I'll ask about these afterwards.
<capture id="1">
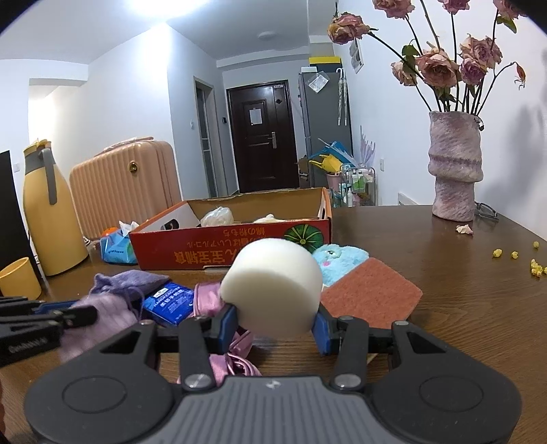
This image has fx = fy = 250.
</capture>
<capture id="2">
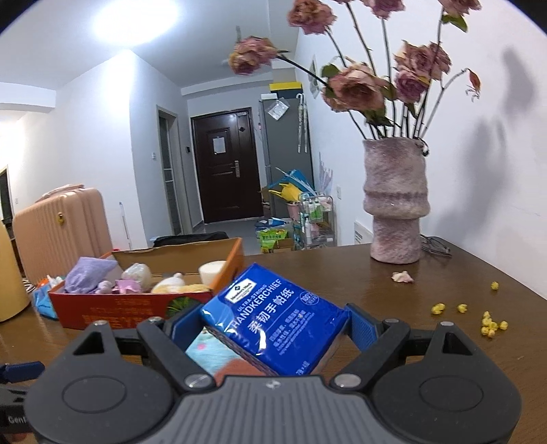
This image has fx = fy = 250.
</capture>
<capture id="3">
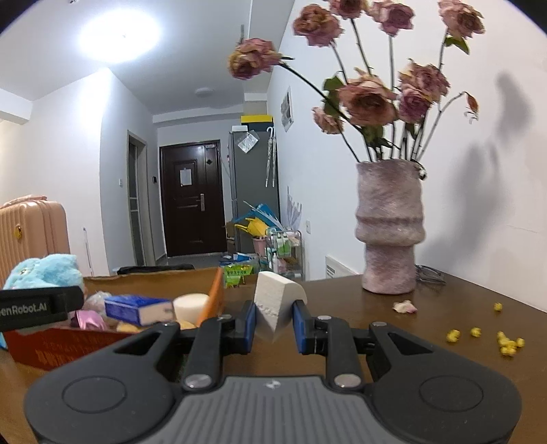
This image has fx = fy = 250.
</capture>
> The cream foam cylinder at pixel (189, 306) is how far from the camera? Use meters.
Around 0.36 metres
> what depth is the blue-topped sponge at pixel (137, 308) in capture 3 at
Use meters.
Around 0.23 metres
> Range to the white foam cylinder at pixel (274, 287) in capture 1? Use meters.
Around 0.12 metres
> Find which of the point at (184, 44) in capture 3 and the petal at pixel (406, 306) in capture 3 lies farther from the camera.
The point at (184, 44) in capture 3
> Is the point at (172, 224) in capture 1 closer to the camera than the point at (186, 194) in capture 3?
Yes
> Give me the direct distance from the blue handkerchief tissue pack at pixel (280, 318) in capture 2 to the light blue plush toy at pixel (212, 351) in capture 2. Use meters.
Around 0.15 metres
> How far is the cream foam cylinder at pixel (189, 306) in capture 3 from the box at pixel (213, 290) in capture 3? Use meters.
Around 0.09 metres
